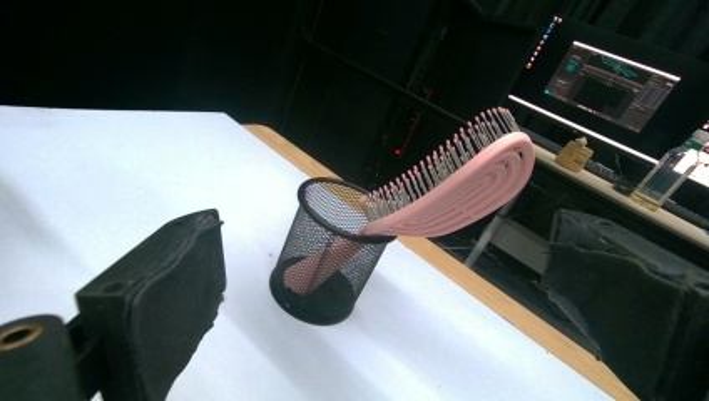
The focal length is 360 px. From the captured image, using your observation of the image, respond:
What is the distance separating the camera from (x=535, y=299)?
1911mm

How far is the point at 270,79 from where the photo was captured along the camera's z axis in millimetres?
1427

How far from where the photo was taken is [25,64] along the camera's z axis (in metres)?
0.943

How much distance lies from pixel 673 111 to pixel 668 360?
64.66 inches

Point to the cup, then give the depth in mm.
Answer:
[328,251], 276 mm

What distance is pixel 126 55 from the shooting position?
1.110m

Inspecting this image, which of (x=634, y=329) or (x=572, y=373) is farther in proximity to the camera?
(x=572, y=373)

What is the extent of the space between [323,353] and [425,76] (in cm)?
182.5

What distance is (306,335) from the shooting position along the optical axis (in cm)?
29.9

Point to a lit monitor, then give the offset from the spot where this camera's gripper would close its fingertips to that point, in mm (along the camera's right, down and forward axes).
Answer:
[614, 79], offset (950, -452, 1214)

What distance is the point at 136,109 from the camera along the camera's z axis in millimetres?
1229

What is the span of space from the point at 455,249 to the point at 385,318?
1.728 m

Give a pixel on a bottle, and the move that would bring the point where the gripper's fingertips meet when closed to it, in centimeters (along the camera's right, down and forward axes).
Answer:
(664, 176), offset (90.6, -7.8, 94.9)

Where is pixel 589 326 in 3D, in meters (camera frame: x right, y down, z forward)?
(0.050, 0.027, 0.077)

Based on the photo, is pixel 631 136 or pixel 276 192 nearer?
pixel 276 192

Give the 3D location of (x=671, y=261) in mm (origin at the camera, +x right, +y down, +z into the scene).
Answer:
(59, 11, 67)

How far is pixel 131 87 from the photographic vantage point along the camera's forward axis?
3.851 ft

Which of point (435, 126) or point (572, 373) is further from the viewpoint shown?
point (435, 126)

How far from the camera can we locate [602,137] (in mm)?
1373

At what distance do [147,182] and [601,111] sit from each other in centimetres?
155.0
